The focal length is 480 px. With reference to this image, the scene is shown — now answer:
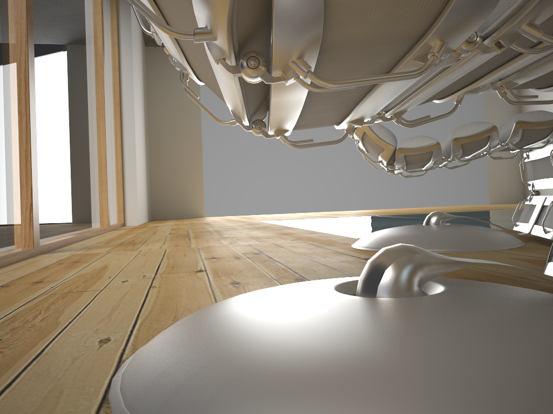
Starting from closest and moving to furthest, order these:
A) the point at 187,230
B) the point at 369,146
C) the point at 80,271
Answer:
the point at 80,271 < the point at 369,146 < the point at 187,230

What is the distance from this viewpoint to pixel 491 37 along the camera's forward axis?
1.14ft

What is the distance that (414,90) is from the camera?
0.52 m

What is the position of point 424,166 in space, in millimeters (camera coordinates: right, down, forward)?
(514, -90, 1659)

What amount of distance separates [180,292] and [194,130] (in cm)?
614

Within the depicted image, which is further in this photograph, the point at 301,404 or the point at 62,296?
the point at 62,296

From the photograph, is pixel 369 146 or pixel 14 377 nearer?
pixel 14 377

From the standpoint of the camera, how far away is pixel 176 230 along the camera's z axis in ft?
10.6

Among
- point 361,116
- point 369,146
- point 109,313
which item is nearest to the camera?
point 361,116

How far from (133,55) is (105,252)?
3.49 m

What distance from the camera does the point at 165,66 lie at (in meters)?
6.79

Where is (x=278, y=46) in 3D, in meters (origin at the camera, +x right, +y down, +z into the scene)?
(0.00, -0.09, 0.29)

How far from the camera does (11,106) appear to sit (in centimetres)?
164

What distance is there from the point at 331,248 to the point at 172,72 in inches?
228

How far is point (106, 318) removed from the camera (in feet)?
2.30

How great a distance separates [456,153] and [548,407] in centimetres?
118

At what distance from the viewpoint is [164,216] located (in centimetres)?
673

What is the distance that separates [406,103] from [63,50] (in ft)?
7.66

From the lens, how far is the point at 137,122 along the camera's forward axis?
16.2 feet

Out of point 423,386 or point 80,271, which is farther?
point 80,271

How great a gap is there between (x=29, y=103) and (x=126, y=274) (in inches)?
38.9

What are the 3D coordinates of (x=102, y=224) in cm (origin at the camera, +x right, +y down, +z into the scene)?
(-125, 23, 345)

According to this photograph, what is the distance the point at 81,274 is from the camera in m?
1.19
